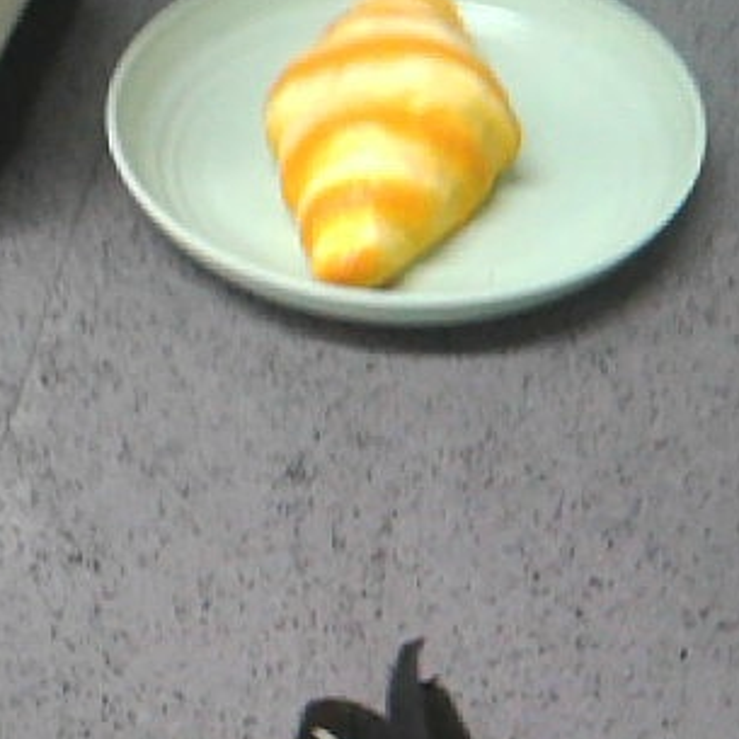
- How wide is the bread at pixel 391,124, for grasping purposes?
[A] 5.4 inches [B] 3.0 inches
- B
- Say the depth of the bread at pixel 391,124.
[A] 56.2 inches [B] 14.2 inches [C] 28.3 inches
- B
